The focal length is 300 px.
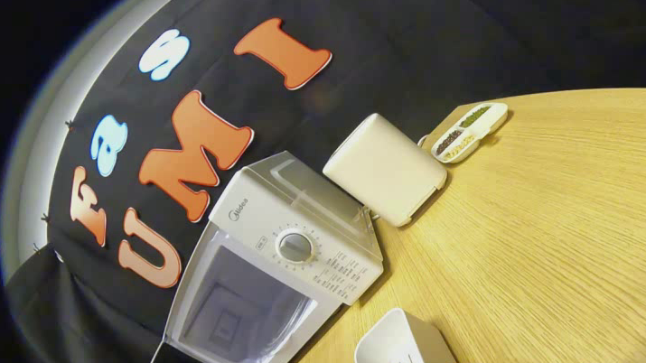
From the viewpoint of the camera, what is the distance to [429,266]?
11.89 inches

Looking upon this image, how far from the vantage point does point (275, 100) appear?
0.79 meters

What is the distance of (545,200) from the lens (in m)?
0.21

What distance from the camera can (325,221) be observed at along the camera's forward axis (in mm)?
359

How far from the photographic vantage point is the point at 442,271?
274mm

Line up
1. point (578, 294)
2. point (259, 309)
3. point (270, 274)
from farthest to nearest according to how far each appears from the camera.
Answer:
point (259, 309) → point (270, 274) → point (578, 294)

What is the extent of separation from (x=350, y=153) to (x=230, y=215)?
6.75 inches

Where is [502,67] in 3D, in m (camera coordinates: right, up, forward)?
(0.465, 0.419, 0.694)

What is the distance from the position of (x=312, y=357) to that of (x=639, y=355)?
452mm

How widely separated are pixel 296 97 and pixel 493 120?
528 mm

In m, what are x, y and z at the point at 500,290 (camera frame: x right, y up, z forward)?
(0.132, -0.092, 0.179)

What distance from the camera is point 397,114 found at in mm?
774

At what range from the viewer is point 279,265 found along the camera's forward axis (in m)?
0.35

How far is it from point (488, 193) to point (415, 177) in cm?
10.6

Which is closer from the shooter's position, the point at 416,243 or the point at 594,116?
the point at 594,116

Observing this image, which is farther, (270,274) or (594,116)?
(270,274)

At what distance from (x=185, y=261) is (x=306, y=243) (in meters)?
0.76

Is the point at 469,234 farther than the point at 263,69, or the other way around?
the point at 263,69

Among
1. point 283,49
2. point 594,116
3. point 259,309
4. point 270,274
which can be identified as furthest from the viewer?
point 283,49

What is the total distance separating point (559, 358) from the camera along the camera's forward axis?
9.2cm

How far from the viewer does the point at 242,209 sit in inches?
13.11

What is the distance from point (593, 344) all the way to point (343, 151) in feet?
1.17

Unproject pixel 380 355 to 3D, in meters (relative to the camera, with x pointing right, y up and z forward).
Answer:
(0.038, -0.160, 0.198)
